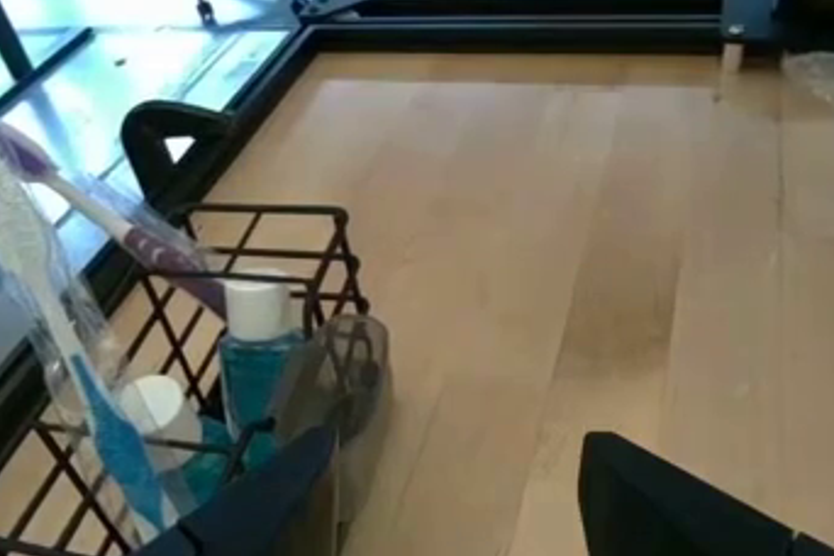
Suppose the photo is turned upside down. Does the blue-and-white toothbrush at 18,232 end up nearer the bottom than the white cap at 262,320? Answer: Yes
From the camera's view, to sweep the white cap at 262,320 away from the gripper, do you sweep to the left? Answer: Yes
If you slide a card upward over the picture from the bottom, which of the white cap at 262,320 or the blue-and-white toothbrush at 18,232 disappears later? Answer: The blue-and-white toothbrush
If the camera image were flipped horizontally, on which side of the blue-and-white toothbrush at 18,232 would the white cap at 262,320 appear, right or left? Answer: Left
